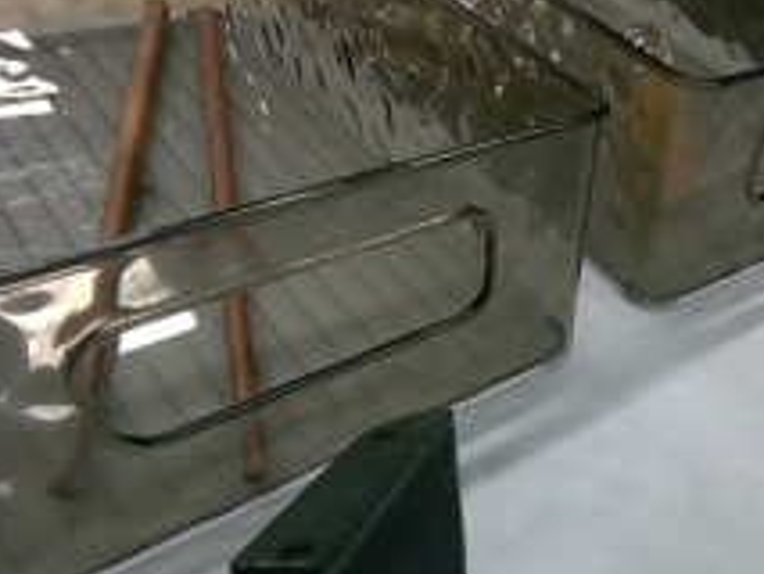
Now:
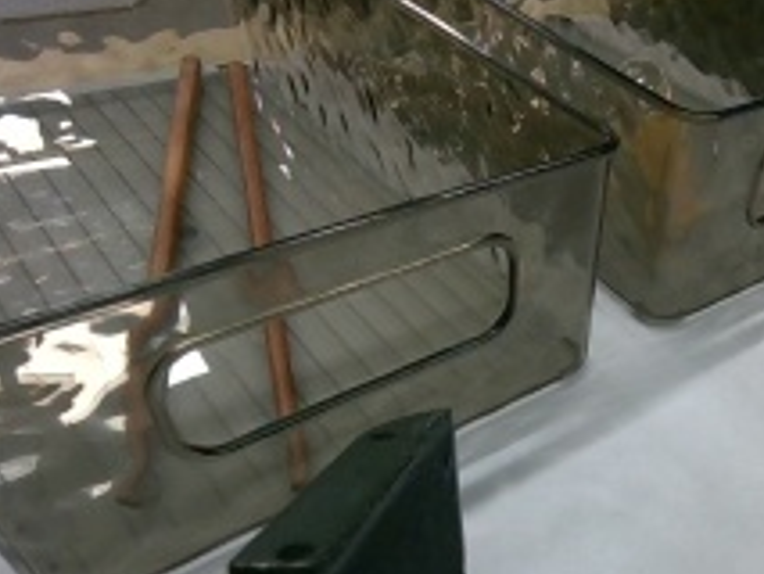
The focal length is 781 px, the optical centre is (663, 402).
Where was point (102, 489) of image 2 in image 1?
[33, 480]
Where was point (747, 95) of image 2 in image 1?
[751, 61]
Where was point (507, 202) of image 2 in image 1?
[487, 171]
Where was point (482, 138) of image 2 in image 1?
[464, 99]
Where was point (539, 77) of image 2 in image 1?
[528, 34]
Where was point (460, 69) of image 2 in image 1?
[442, 23]
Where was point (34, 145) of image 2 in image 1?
out of view
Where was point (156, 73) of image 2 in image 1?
[118, 17]
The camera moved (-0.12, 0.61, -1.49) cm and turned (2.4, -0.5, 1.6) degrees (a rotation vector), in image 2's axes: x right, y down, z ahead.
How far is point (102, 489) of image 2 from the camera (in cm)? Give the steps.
In image 1: (33, 480)
Lens distortion: too large to triangulate
Estimated depth ~ 15.2 cm
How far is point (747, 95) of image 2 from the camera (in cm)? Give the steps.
In image 1: (751, 61)
Lens distortion: small
Without the rotation = (751, 61) rotated by (-2.4, 0.5, -1.6) degrees = (747, 97)
Parallax in y = 97 - 95 = 2 px, too small to triangulate
Estimated depth ~ 39.2 cm
